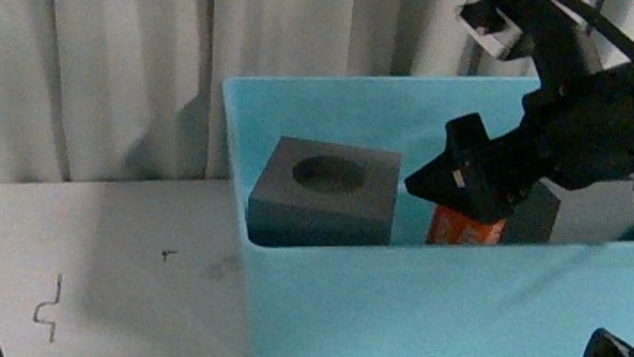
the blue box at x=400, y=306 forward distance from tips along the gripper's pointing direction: 24 cm.
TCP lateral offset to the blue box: Right: 10 cm.
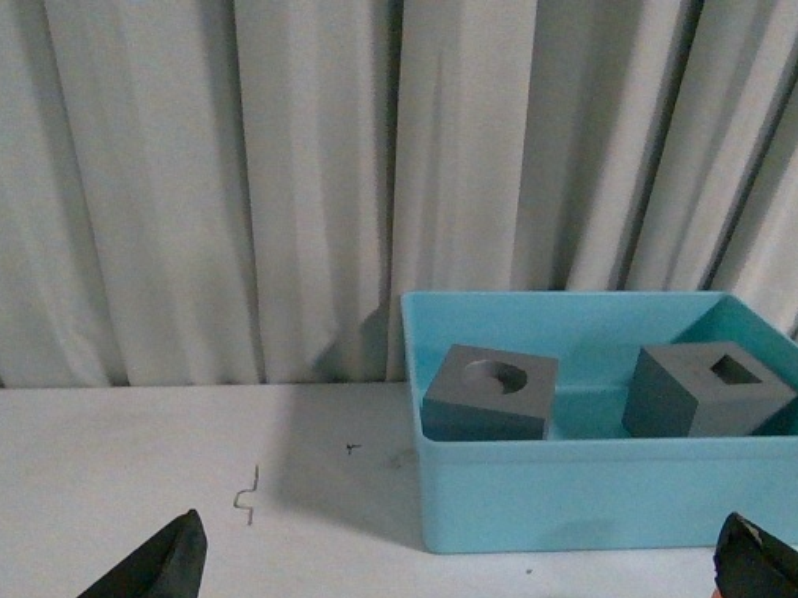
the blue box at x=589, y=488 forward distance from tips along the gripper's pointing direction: 24 cm.
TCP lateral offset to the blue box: Right: 12 cm.
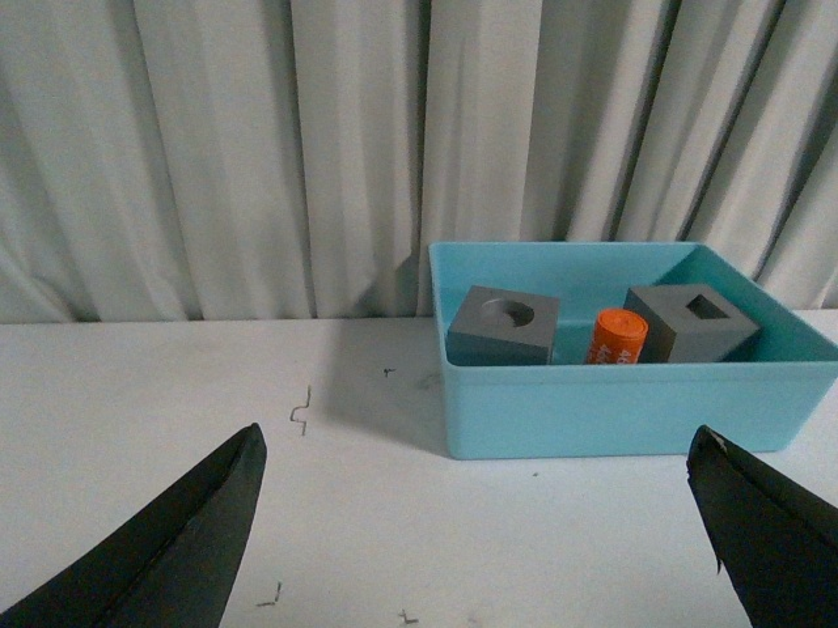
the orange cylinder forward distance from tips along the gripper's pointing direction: 30 cm.
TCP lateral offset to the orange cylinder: Right: 16 cm.
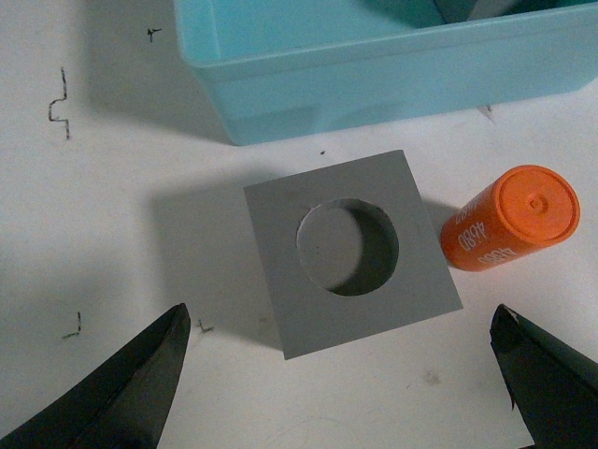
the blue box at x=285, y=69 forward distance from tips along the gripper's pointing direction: 14 cm.
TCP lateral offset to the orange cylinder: Right: 11 cm.
